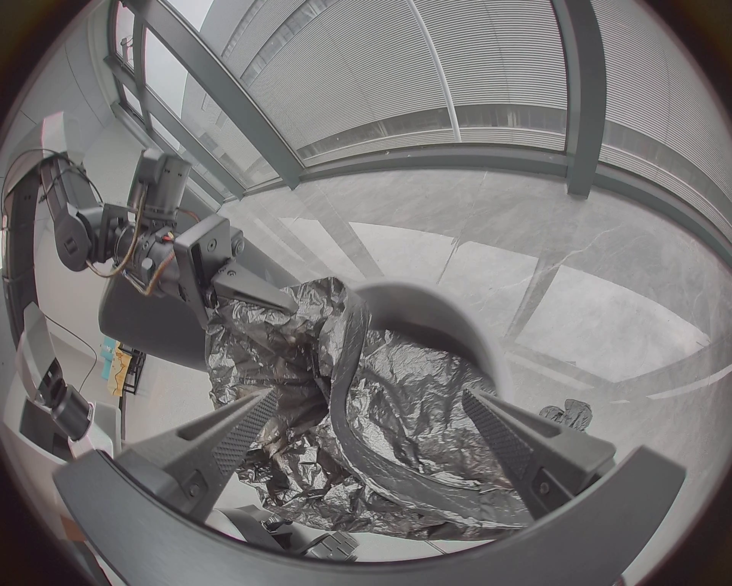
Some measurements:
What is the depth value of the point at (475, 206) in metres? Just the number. 0.488
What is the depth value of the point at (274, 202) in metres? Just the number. 1.289
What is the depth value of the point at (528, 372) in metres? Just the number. 0.269
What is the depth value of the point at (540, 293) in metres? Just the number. 0.314
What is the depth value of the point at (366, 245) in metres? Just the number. 0.607
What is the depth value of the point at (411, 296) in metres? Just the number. 0.191
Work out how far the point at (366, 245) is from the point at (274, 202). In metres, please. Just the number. 1.086
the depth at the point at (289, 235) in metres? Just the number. 0.886
